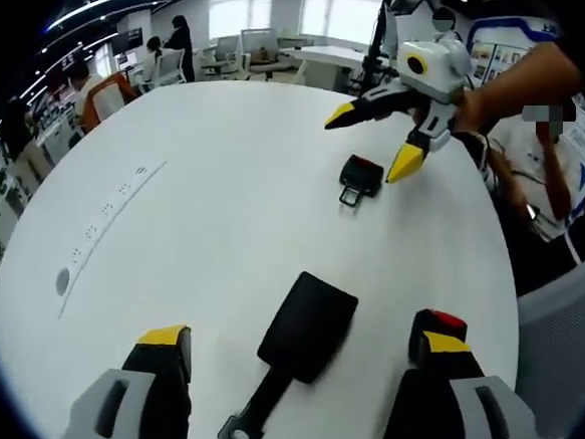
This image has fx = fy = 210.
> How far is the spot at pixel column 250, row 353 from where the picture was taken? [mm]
140 mm
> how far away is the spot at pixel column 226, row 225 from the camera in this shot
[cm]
21.7 cm
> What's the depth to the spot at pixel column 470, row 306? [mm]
162 mm
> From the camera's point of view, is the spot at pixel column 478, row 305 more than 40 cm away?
No
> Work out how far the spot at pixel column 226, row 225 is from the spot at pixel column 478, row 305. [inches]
12.0 in
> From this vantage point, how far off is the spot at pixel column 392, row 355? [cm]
13.9 cm
